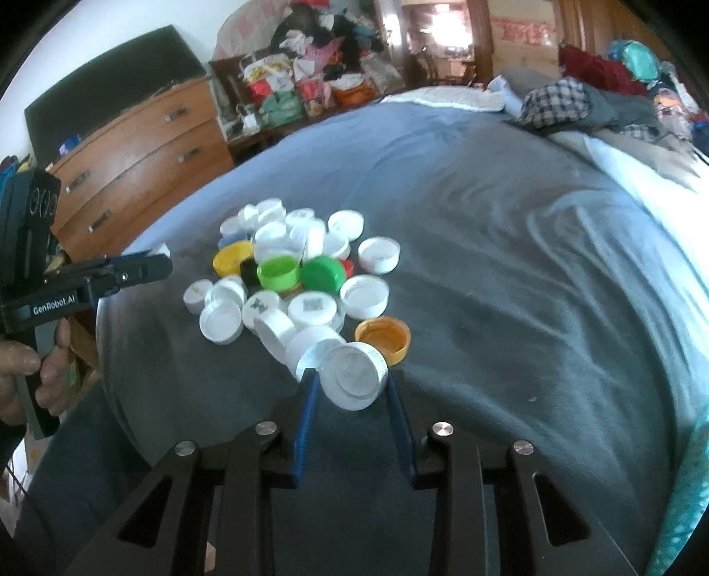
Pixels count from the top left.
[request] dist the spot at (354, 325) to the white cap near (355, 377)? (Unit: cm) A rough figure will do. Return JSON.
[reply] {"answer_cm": 6}
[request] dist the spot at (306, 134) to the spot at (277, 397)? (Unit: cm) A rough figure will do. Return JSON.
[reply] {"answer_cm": 56}
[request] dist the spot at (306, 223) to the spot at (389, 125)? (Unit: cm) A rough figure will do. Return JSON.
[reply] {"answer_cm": 42}
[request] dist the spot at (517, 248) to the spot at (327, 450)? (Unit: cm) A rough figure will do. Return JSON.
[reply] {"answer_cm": 22}
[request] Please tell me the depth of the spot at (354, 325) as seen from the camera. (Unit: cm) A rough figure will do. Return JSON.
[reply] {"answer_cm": 17}
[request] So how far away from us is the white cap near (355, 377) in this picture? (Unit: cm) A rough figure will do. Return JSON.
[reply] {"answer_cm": 11}
